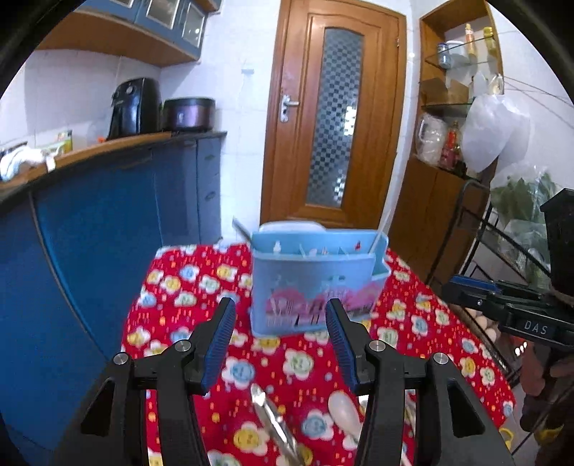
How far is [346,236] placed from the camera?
0.308 meters

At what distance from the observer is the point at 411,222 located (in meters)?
1.136

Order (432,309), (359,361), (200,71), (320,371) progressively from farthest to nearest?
(200,71), (432,309), (320,371), (359,361)

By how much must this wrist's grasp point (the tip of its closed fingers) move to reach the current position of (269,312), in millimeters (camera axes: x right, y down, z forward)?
(-16, 49, 143)

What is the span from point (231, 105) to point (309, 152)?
604 mm

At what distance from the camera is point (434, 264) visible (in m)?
0.527

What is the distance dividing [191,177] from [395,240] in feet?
4.170

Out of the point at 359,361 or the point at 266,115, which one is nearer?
the point at 359,361

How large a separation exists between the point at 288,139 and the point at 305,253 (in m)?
1.199

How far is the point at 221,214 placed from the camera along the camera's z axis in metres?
1.572

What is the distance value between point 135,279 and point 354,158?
137.7 centimetres

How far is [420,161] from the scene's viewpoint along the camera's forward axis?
103.6cm

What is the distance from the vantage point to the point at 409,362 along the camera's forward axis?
65 mm

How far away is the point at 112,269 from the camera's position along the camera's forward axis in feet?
1.598

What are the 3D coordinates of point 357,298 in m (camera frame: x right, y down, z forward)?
(0.102, 0.071, 0.286)

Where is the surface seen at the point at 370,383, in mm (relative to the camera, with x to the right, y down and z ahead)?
(30, 47, 61)

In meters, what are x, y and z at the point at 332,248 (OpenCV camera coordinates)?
(0.072, 0.004, 0.314)

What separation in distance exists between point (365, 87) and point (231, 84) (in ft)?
2.818

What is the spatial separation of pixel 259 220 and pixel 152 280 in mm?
1243

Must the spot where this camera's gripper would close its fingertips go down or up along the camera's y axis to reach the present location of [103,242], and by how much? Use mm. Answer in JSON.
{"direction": "up", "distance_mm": 45}

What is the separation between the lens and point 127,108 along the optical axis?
609 mm

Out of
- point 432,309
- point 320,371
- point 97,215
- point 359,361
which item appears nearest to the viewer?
point 359,361

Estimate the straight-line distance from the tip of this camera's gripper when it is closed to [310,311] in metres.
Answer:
0.160

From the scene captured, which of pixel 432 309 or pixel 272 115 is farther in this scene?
pixel 272 115

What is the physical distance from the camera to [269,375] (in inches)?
9.33

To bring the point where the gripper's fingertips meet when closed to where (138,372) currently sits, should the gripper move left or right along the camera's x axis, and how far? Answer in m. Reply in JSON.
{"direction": "left", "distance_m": 0.053}

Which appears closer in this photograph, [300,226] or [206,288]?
[206,288]
